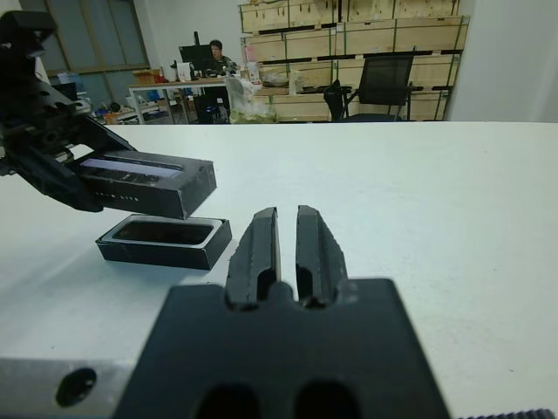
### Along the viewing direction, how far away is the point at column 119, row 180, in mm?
The depth is 199 millimetres.

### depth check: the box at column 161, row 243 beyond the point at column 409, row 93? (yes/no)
No.

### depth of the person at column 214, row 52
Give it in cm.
Around 354.8 centimetres.

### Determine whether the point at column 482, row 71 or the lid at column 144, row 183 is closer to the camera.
The lid at column 144, row 183, by the look of it.

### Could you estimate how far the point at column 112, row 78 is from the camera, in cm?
The camera is 420.5 centimetres from the point at column 112, row 78.

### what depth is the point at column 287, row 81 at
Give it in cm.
It's 281.5 centimetres away.

